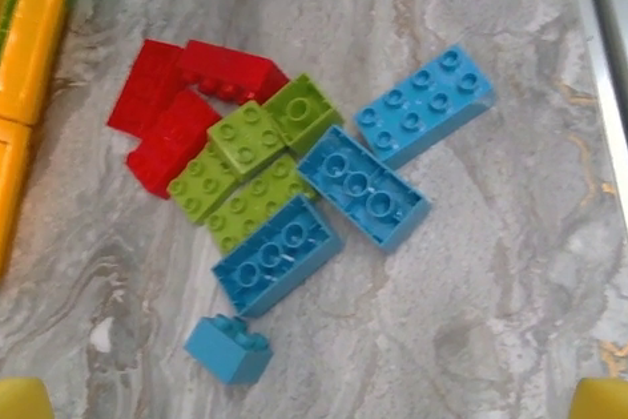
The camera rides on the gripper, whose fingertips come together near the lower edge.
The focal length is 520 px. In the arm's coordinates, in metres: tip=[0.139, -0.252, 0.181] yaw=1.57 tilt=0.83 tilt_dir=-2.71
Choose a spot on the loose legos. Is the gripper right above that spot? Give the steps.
Loose legos: at (268, 180)
Going straight down, the gripper lands at: (462, 383)
Offset right in the image ≈ -0.093 m
Offset up in the image ≈ 0.108 m
Image right, in the arm's axes = (cos(yaw), sin(yaw)) = (cos(1.57), sin(1.57)) = (0.001, 1.000)
Image up, in the arm's axes = (-sin(yaw), cos(yaw)) = (-1.000, 0.001)
Move = offset right × image right + offset up × image up = -0.093 × (0.001, 1.000) + 0.108 × (-1.000, 0.001) = (-0.108, -0.093) m
Goal = tip + move = (0.139, -0.252) + (-0.108, -0.093) = (0.031, -0.345) m
Distance to move = √((-0.108)² + (-0.093)²) = 0.143 m
Lined up (within 0.02 m)? 0.143 ≥ 0.02, so no
